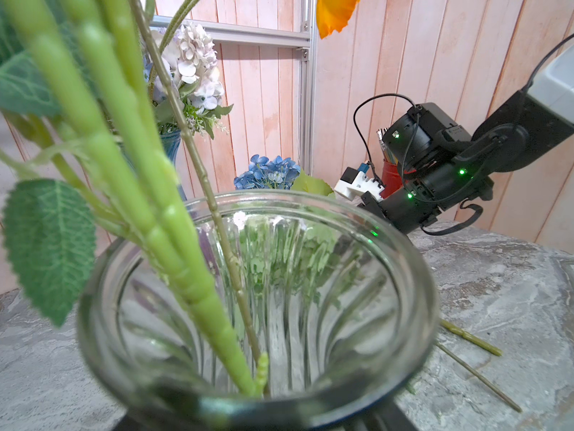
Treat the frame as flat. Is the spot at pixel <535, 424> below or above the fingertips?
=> Below
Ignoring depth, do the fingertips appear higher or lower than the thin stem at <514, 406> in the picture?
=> Higher
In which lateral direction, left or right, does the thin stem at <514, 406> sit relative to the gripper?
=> Right
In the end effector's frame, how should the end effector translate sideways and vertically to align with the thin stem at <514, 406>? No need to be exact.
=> 23 centimeters to the right, then 15 centimeters down
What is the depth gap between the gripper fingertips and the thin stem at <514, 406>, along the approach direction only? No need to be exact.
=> About 6 centimeters
